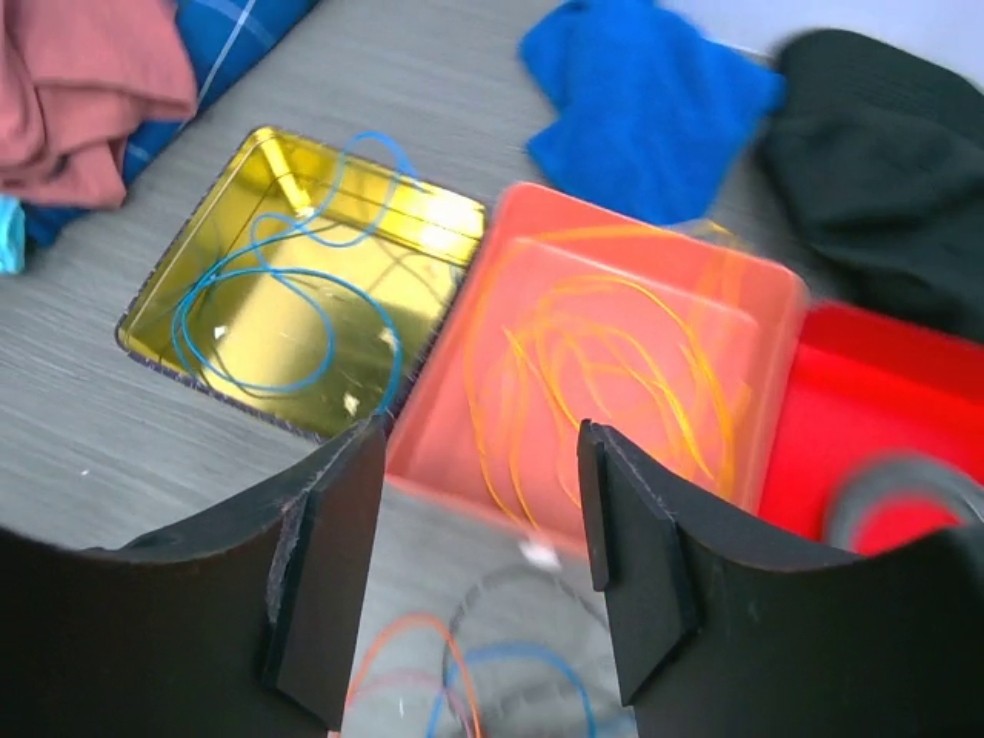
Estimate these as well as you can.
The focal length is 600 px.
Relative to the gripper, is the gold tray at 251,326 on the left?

Yes.

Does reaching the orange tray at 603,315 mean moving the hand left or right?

right

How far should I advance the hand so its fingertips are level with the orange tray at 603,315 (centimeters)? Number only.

20.3

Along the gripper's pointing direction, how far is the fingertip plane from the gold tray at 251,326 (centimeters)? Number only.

19.2

